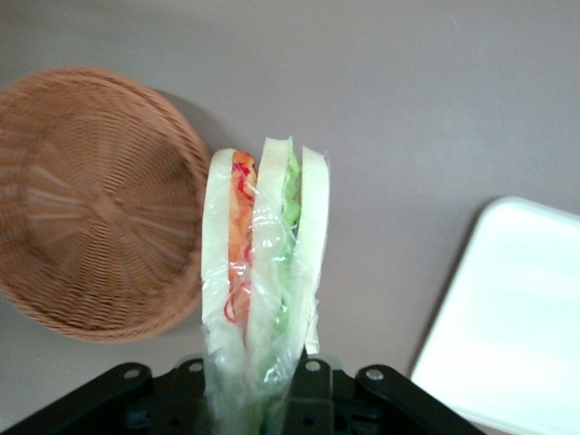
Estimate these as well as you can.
line length the point at [146, 288] to the sandwich at [265, 263] (mm): 359
the basket at [88, 207] to the point at [411, 314] straight line (mm): 398
the sandwich at [265, 263] observed depth (mm): 119
camera distance difference the point at [411, 314] vs the point at [294, 298] (mm): 307
the basket at [88, 207] camera distance (mm): 420
